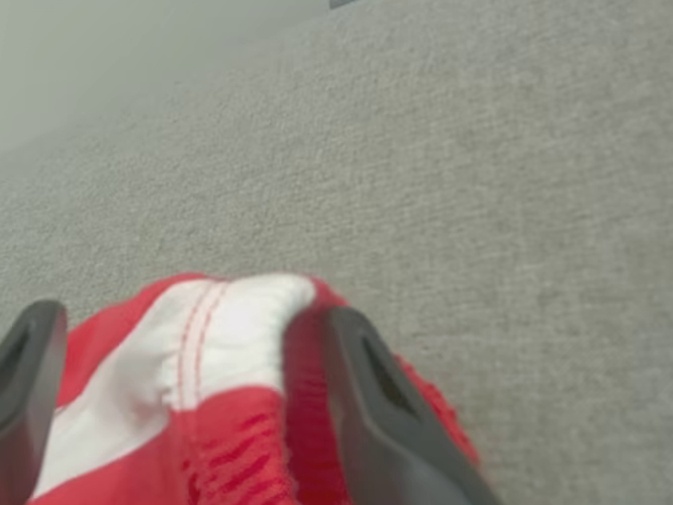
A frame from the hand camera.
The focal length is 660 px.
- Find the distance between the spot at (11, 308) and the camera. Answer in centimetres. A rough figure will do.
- I'd say 24 centimetres.
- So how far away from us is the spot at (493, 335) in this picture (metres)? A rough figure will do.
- About 0.15 metres from the camera.
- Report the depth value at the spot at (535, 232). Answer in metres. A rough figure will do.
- I'd estimate 0.16 metres.
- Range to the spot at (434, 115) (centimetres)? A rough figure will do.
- Estimated at 21 centimetres.
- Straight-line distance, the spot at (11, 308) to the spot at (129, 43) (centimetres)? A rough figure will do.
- Somewhere around 47 centimetres.
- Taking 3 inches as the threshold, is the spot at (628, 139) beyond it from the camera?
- yes
